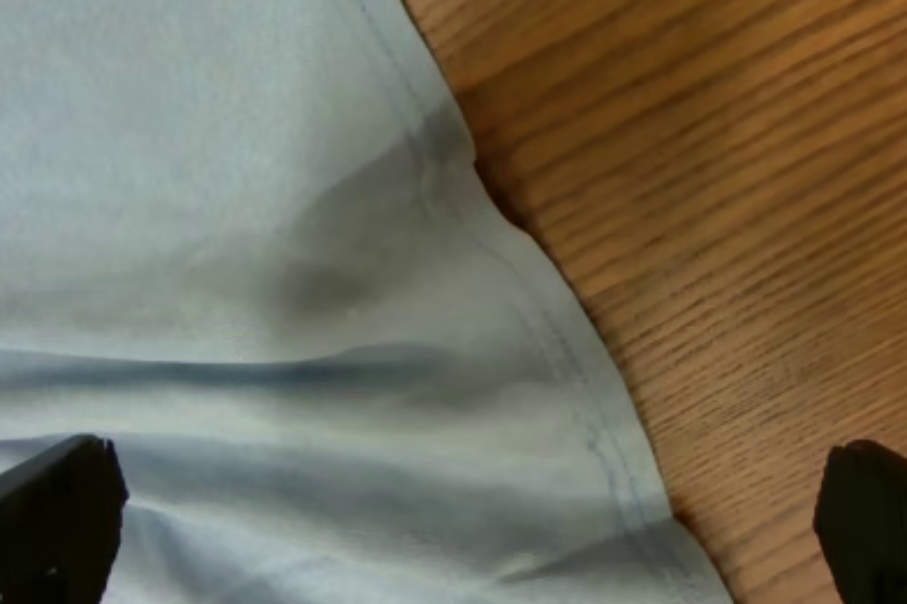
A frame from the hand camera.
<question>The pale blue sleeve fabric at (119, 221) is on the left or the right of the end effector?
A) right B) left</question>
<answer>B</answer>
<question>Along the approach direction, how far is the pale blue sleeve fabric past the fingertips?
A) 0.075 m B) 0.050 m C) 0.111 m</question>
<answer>C</answer>
